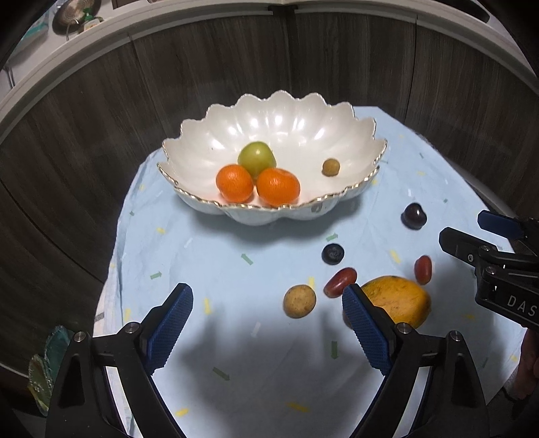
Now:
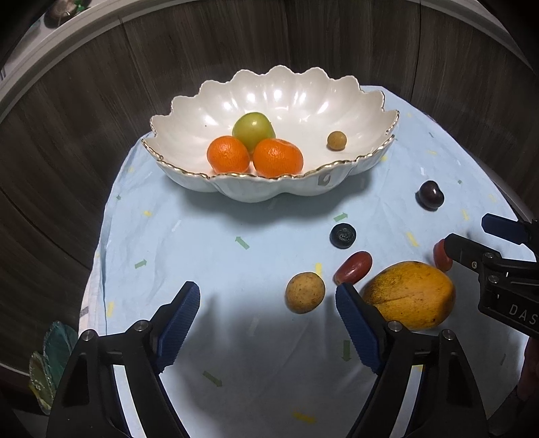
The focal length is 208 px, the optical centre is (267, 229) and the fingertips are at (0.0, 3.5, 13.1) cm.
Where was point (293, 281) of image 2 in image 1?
[290, 291]
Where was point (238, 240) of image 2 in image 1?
[243, 257]
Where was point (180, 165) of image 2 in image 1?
[193, 191]
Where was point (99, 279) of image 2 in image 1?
[116, 288]
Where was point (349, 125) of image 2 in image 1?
[343, 151]
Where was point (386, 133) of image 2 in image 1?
[373, 163]
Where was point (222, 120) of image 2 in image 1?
[227, 144]
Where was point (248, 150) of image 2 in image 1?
[252, 176]
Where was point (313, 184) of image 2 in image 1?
[308, 212]
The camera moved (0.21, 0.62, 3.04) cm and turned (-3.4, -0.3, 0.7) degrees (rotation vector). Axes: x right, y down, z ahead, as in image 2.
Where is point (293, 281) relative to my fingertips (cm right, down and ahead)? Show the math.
Match in image 1: (290, 291)
Lens distortion: small
With the camera's turn undone = (290, 291) rotated by (3.4, 0.3, -0.7) degrees = (291, 278)
Parallax in y = 278 − 281 = -3 px, too small to triangulate
Depth by eye ≈ 13.2 cm
Right of the camera = (x − centre x) × depth ÷ focal length = (293 − 267) × 13.2 ÷ 208 = 1.6 cm
Down from the camera = (y − centre y) × depth ÷ focal length = (281 − 229) × 13.2 ÷ 208 = 3.3 cm
Offset = (right, down, depth) − fingertips = (1.6, 3.3, 13.2) − (0.0, 3.5, 13.1) = (1.6, -0.2, 0.1) cm
Is that point where the fingertips would close? yes
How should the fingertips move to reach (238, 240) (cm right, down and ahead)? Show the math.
Match in image 1: (243, 257)
Lens distortion: small
With the camera's turn undone = (243, 257) rotated by (3.4, 0.3, -0.7) degrees = (245, 245)
Parallax in x = 245 − 238 = 7 px, too small to triangulate
Depth by eye ≈ 17.5 cm
Right of the camera = (x − centre x) × depth ÷ focal length = (238 − 267) × 17.5 ÷ 208 = -2.4 cm
Down from the camera = (y − centre y) × depth ÷ focal length = (240 − 229) × 17.5 ÷ 208 = 0.9 cm
Offset = (right, down, depth) − fingertips = (-2.4, 0.9, 17.5) − (0.0, 3.5, 13.1) = (-2.4, -2.6, 4.4) cm
Is that point where the fingertips would close? no
